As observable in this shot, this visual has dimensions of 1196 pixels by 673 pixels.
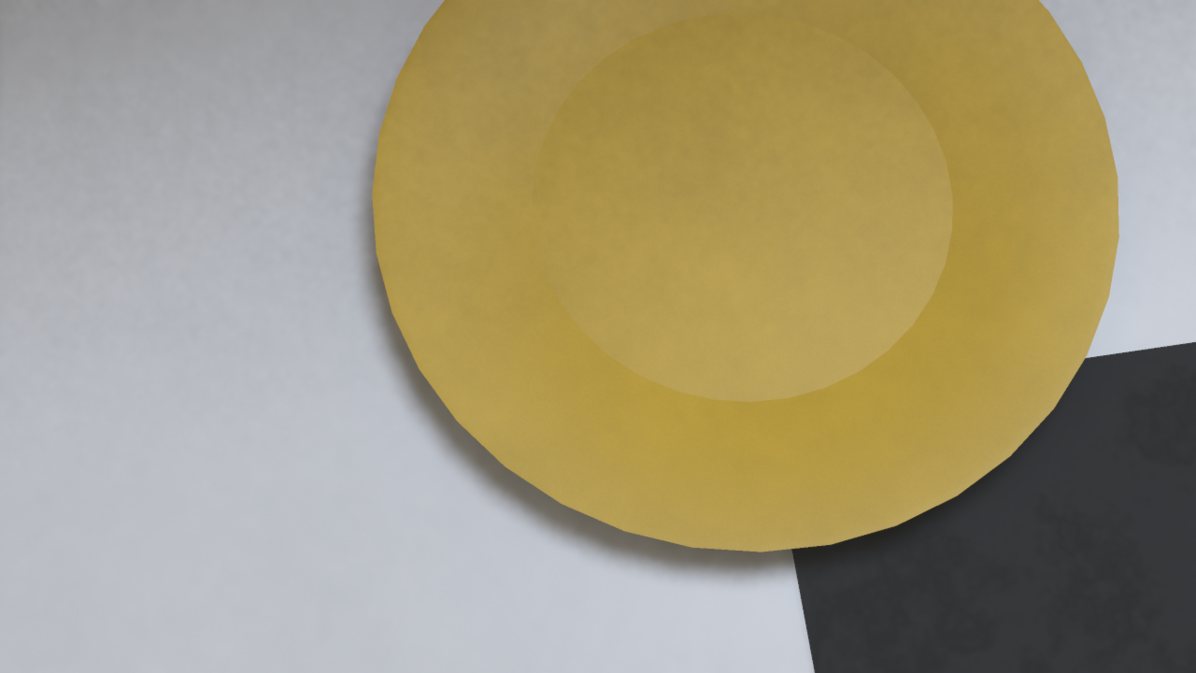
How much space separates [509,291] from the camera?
0.607m

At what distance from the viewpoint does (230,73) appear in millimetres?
646

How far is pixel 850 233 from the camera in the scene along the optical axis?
2.023 feet

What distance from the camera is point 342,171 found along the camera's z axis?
63.3 cm

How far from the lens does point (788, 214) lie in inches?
24.38

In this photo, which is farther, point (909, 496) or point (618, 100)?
point (618, 100)

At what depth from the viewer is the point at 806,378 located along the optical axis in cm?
60.0

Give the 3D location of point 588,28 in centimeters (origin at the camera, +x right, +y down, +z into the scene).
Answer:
(-0.3, -10.9, 63.9)

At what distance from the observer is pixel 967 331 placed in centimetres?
59.9

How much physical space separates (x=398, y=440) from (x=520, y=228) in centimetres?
8.4

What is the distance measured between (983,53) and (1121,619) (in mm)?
198

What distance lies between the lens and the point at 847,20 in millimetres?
641

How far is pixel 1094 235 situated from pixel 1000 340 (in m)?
0.049

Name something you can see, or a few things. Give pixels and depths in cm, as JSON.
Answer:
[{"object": "plate", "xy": [747, 250], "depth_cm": 61.5}]

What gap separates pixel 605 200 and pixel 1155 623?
0.746 ft

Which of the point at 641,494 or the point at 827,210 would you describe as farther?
the point at 827,210

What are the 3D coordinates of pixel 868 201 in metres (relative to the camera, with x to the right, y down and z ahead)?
(0.093, -0.046, 0.620)
